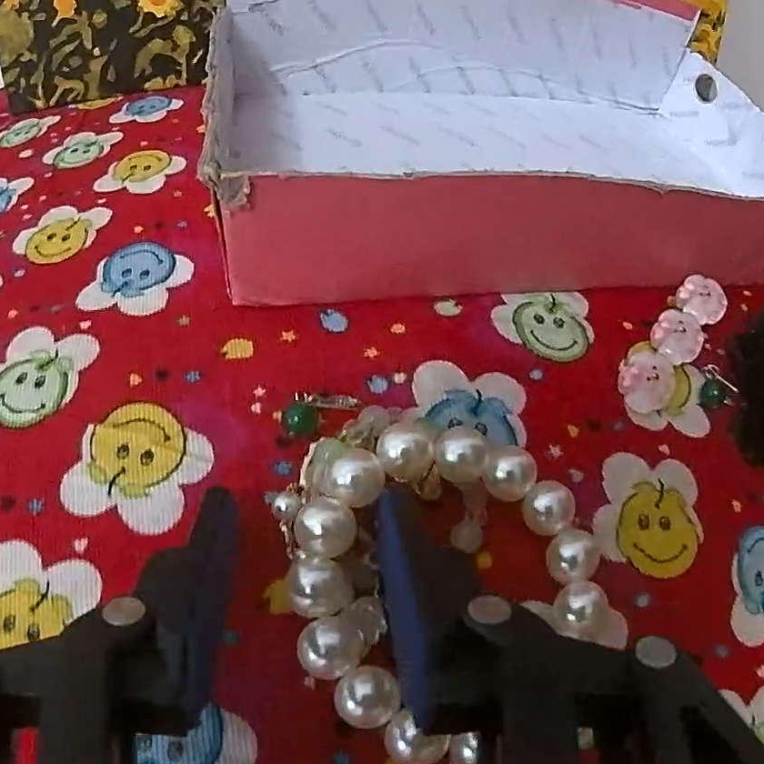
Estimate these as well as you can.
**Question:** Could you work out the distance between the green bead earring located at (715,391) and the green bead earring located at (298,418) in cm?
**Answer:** Approximately 13.9 centimeters.

